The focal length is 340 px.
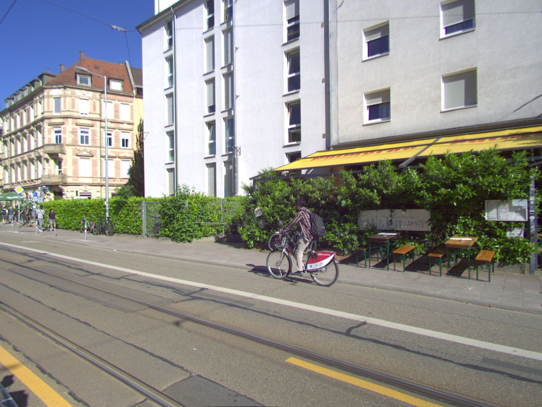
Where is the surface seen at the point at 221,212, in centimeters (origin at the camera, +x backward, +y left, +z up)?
(-1612, 242, -42)

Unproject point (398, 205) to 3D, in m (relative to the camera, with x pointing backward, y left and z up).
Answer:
(-9.63, -3.49, -0.05)

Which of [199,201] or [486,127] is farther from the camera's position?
[199,201]

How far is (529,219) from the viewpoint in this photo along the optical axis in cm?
772

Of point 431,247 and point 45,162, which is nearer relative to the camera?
point 431,247

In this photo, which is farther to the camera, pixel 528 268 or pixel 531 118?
pixel 531 118

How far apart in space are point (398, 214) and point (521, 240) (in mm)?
2594

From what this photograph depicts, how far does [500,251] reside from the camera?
7963 millimetres

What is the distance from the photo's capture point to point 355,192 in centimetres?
960

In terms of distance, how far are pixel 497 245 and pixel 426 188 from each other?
75.8 inches

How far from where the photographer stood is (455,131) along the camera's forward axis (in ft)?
44.1

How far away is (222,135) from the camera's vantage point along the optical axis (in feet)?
69.3

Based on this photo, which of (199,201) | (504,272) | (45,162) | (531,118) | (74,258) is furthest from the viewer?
(45,162)

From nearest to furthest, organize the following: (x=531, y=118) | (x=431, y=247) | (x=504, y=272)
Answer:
(x=504, y=272) → (x=431, y=247) → (x=531, y=118)

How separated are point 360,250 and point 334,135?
8.89 m

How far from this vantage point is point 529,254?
25.4 feet

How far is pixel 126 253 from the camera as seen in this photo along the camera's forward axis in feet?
37.9

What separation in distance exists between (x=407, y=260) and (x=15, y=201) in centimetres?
5366

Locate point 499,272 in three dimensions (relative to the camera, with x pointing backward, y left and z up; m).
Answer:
(-7.54, -4.82, -1.41)

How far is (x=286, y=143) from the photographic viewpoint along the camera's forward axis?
18.2 metres

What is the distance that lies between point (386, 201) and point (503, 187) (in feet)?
8.93

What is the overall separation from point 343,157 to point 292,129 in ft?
21.1

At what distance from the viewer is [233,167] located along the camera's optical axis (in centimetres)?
1983
